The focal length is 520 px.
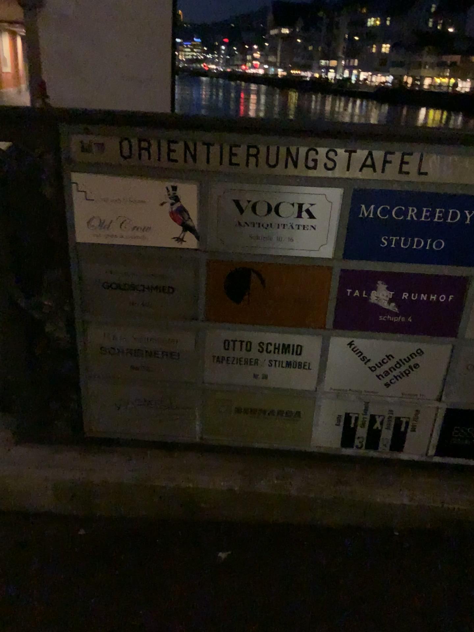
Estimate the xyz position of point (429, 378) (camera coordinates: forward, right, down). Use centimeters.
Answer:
(149, 55, 20)

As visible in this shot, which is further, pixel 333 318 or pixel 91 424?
pixel 91 424

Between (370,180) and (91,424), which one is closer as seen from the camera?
(370,180)

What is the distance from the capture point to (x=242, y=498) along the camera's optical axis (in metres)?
1.60

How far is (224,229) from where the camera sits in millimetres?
1352

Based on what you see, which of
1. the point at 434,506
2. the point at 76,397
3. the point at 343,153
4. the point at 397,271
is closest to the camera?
the point at 343,153

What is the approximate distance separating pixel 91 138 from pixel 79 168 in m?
0.08

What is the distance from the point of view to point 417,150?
1.24 meters

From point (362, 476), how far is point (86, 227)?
1099 mm

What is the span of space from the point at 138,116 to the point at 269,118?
32 cm

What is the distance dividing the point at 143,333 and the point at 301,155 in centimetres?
65

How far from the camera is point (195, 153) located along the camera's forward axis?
1.28 meters

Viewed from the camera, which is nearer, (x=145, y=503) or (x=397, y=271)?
(x=397, y=271)

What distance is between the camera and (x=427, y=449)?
1.59m

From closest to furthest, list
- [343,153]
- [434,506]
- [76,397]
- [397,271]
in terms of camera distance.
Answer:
1. [343,153]
2. [397,271]
3. [434,506]
4. [76,397]

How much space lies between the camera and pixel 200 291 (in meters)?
1.42

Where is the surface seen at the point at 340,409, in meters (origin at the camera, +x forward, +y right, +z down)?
(1.55, 0.31, 0.30)

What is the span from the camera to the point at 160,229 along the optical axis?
1361 mm

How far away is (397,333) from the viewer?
1.43m

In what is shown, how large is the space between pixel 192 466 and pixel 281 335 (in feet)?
1.71

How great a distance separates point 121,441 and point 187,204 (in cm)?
82

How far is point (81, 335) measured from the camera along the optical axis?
1509mm

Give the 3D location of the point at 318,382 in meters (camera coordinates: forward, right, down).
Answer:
(1.51, 0.24, 0.21)
